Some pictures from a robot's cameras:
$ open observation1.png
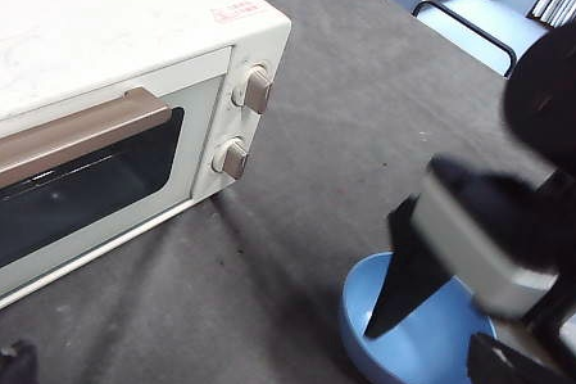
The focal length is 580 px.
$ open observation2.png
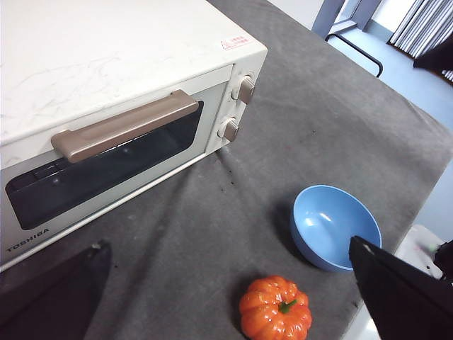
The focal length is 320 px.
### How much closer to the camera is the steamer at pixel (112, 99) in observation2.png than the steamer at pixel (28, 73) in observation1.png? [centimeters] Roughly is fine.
4

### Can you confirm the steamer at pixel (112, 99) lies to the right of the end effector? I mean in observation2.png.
No

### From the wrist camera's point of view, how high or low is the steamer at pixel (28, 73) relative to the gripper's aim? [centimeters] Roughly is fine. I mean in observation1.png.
up: 3

